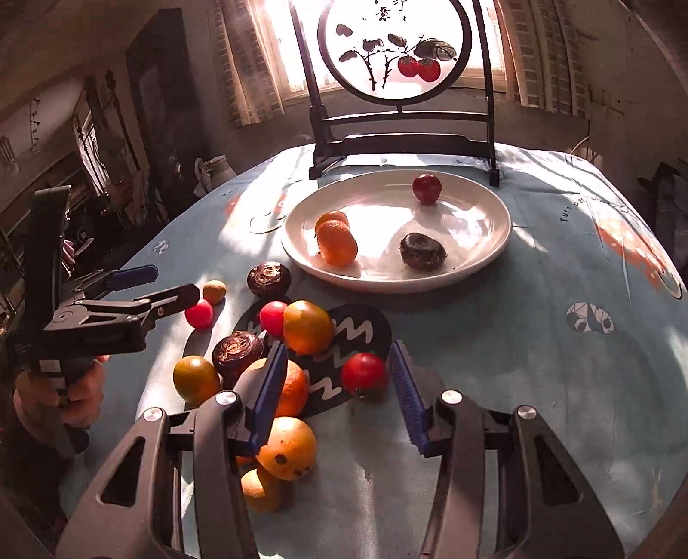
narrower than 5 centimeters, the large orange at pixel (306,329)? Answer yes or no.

yes

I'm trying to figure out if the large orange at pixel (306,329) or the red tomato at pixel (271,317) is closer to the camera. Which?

the large orange

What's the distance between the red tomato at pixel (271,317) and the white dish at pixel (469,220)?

approx. 24.6 centimeters

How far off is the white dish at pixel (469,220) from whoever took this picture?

approx. 28.5 centimeters

